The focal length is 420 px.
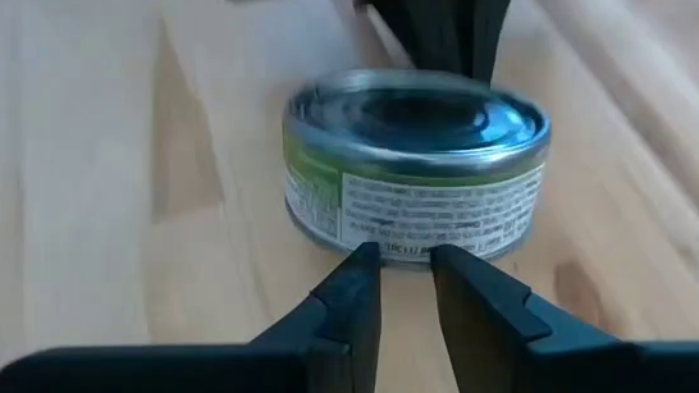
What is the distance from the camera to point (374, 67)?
0.679 feet

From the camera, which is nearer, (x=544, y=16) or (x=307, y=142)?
(x=307, y=142)

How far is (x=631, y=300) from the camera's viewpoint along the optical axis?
15.4 centimetres

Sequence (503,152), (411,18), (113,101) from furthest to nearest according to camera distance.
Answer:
(113,101)
(411,18)
(503,152)

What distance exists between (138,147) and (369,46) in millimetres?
122

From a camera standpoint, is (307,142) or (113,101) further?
(113,101)

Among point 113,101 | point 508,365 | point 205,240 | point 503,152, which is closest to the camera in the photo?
point 508,365

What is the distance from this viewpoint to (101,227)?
179mm

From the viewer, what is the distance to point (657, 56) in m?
0.203

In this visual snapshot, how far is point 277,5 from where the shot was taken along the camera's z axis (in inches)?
9.09

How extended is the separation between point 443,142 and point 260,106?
0.385 ft

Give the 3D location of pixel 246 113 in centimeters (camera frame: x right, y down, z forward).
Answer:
(-4.9, -4.0, 20.0)

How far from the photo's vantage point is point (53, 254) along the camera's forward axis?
0.573 feet

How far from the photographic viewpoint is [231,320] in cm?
15.9

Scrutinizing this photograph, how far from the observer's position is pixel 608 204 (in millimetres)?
171

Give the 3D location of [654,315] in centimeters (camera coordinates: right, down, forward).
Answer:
(11.5, 4.5, 15.1)

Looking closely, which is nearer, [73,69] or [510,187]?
[510,187]

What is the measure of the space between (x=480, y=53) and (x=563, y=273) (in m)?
0.092

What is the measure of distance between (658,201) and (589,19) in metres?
0.109

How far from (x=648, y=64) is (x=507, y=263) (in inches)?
5.32

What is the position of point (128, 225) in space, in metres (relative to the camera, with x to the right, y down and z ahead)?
(-0.092, 0.012, 0.178)

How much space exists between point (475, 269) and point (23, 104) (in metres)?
0.230

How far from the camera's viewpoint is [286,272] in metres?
0.166
